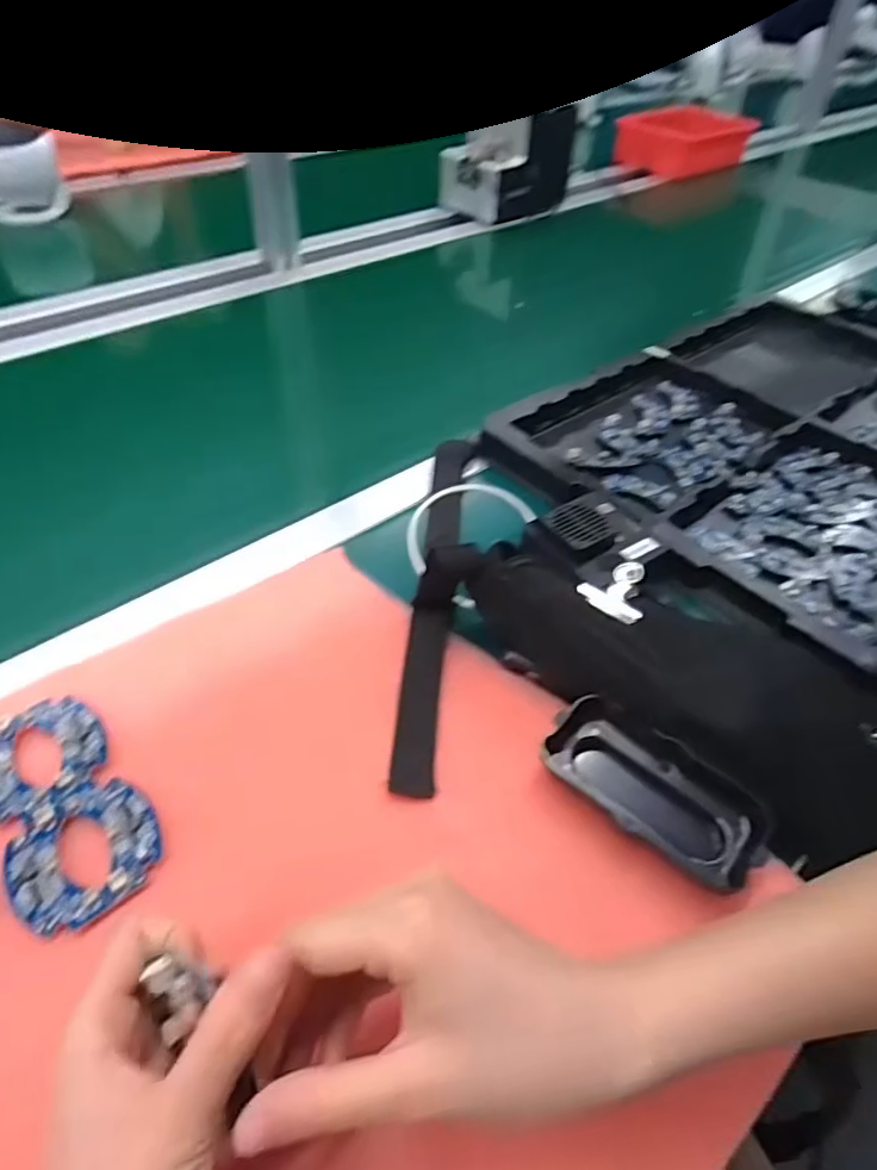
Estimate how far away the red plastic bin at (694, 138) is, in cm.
132.1
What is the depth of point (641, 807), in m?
0.327
